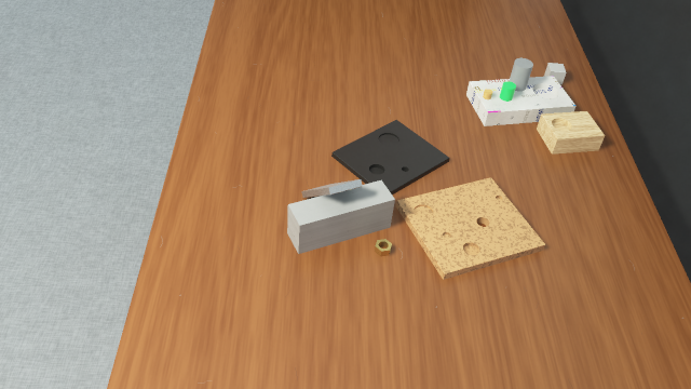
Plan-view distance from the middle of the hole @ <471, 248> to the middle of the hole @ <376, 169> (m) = 0.184 m
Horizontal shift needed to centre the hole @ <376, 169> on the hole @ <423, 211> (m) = 0.102 m
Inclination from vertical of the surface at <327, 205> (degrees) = 90 deg
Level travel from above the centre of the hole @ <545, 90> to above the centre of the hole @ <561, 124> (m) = 0.091 m
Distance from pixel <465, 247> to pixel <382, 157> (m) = 0.193 m
